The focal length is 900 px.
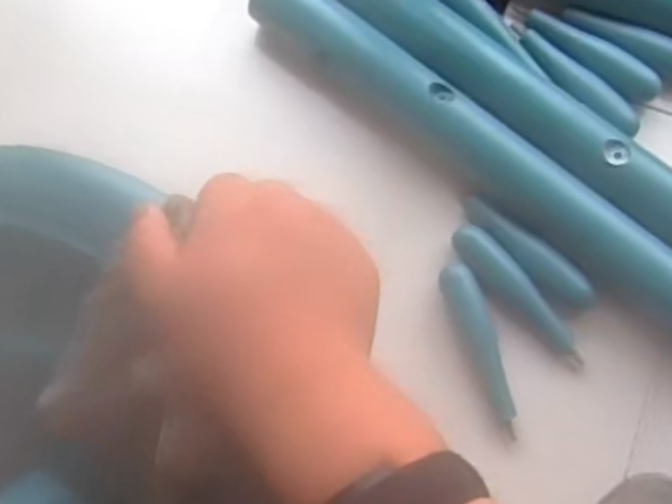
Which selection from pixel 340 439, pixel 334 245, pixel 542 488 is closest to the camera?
pixel 340 439

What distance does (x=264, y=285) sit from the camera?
1.158 feet

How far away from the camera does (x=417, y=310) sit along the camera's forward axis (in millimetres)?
713

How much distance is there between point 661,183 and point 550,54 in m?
0.15

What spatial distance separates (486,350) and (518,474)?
3.83 inches

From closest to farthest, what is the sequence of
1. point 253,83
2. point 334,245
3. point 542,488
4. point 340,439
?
point 340,439, point 334,245, point 542,488, point 253,83

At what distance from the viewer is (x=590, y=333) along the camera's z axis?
68.9cm

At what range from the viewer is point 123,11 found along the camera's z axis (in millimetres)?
812

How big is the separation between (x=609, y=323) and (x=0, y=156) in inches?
17.74

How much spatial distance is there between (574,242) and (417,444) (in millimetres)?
400

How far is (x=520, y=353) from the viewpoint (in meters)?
0.69

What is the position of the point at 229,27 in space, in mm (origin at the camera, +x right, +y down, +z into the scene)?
(-94, -197, 794)

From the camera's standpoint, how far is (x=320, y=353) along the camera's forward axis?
0.34 meters

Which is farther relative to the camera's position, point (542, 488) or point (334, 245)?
point (542, 488)

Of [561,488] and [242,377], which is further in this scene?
[561,488]

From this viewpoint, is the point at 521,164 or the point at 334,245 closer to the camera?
the point at 334,245

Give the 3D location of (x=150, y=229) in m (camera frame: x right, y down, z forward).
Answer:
(-0.080, -0.010, 0.388)

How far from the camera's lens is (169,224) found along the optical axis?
40.1 centimetres

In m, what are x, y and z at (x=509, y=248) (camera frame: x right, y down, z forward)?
(0.136, -0.003, 0.699)

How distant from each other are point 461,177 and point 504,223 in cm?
5.0

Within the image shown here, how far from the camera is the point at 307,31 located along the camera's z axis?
2.320 feet

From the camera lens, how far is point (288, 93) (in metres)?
0.78

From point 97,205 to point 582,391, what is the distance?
409mm
